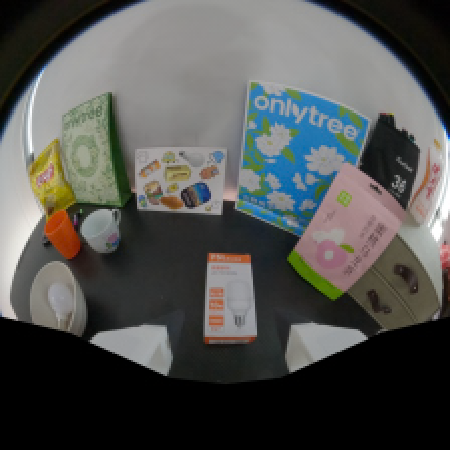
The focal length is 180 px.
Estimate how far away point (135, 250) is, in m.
0.309
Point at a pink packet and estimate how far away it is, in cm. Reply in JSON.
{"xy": [356, 219], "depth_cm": 20.3}
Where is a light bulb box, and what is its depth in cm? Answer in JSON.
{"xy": [230, 308], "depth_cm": 19.2}
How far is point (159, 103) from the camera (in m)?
0.262
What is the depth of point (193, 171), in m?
0.354
